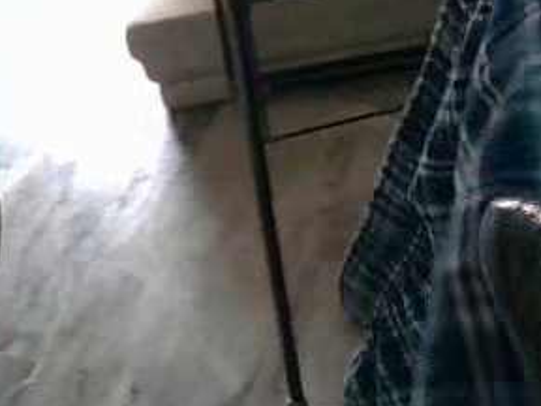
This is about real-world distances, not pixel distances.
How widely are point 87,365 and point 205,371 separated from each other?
0.151 metres

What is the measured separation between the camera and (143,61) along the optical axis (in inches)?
50.17

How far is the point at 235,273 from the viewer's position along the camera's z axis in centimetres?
102.6

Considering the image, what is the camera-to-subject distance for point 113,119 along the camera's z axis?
4.439 feet

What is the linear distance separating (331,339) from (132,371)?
0.796 ft

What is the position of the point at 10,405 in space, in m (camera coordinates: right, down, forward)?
(-0.314, 0.244, 0.902)

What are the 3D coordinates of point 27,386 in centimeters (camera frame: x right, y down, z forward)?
(-29.9, 22.5, 91.8)

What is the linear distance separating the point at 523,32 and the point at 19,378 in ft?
2.806

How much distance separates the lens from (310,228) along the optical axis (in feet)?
3.483

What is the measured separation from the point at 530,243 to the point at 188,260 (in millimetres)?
979

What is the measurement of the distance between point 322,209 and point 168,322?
0.274 meters

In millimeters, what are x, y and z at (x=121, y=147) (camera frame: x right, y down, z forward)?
(-257, -95, 1284)

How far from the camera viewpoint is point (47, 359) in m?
0.948

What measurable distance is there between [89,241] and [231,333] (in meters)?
0.290

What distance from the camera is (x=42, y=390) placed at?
0.914m

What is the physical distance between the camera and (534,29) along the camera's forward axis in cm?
20.9

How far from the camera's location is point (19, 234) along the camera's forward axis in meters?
1.141

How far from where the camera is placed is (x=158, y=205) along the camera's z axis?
1154 mm
